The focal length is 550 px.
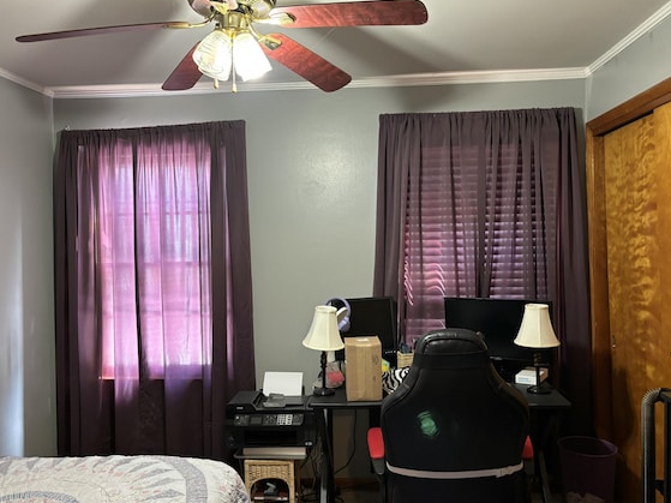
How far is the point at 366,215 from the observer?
3.45 metres

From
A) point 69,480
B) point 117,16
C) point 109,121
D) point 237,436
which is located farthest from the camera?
point 109,121

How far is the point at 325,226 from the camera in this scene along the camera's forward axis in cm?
347

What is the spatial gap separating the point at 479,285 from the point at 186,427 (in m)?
2.03

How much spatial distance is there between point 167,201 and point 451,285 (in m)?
1.84

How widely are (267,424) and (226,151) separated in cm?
166

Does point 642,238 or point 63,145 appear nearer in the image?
point 642,238

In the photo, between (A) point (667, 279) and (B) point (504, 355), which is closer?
(A) point (667, 279)

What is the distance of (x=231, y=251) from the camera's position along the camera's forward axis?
341 centimetres

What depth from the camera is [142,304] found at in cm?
342

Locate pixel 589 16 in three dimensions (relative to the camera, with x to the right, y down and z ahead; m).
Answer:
(1.17, -1.08, 2.51)

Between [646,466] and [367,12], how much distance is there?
187 centimetres

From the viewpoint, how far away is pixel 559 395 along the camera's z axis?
9.06ft

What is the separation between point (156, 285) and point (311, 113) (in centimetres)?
146

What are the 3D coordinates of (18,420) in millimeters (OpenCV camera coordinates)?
(-1854, 990, 3188)

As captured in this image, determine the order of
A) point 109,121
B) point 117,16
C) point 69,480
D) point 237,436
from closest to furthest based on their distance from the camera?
1. point 69,480
2. point 117,16
3. point 237,436
4. point 109,121

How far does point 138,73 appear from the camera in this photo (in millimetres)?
3239

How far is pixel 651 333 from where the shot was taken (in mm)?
2692

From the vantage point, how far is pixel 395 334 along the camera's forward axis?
10.6ft

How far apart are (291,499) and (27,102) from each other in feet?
9.26

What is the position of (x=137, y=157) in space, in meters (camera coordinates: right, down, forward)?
(-1.25, -0.59, 3.44)

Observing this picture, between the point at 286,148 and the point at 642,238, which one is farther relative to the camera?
the point at 286,148

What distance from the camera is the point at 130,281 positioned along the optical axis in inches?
136
